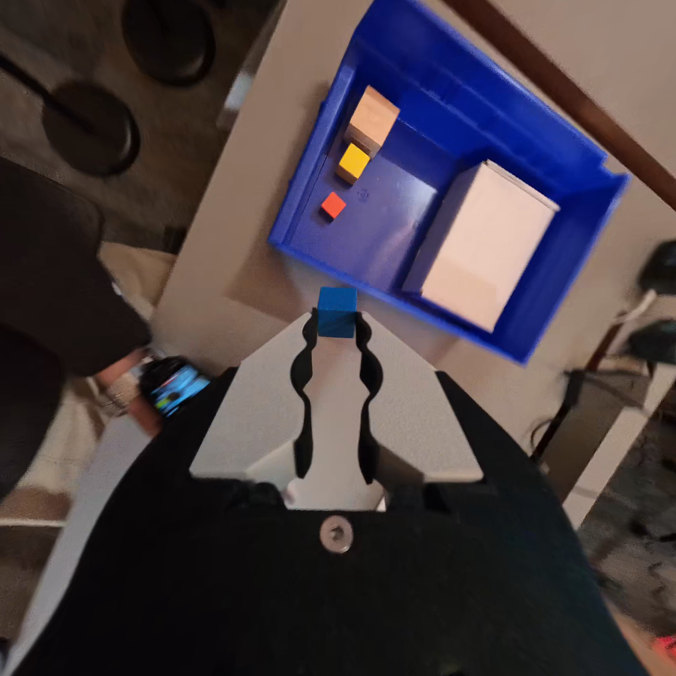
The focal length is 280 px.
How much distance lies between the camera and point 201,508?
57 mm

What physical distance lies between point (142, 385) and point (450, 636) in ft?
0.82

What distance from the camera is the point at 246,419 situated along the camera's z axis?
0.08 metres

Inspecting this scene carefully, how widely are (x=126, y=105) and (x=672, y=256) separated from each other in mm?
1330

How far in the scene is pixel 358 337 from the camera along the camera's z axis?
12.8 cm

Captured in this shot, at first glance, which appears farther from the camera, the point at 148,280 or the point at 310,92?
the point at 148,280

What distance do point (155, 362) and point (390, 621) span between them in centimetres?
26.5

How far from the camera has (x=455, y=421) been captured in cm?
7.6

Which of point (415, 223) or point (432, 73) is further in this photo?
point (415, 223)

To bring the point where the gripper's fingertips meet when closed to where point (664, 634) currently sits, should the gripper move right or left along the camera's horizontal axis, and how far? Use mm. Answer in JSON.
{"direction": "right", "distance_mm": 2154}

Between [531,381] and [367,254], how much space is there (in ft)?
1.04

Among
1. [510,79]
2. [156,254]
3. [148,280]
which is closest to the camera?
[510,79]

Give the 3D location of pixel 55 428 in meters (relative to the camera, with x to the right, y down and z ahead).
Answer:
(-0.395, 0.126, 0.397)

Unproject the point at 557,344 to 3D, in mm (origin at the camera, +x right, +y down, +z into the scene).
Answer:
(327, 10, 423)

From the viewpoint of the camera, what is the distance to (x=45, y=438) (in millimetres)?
368

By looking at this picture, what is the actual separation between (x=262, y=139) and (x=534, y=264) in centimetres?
34.1

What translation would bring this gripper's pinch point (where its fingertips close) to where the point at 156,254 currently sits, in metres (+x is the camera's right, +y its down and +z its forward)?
(-0.294, -0.121, 0.305)

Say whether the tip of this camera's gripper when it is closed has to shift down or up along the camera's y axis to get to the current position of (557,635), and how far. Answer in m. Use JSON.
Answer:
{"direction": "down", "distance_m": 0.056}

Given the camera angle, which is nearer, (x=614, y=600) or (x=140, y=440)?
(x=140, y=440)

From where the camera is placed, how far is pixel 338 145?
0.32 meters

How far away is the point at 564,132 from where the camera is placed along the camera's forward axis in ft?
0.85

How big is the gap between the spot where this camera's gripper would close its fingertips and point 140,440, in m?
0.34

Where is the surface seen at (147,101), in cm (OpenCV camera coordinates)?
(-57.9, -72.1, 86.3)

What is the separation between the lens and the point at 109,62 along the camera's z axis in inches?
32.69

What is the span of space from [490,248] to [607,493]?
1.99 metres

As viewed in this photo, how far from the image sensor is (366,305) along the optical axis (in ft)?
1.19

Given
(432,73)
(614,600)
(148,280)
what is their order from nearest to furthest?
(432,73), (148,280), (614,600)
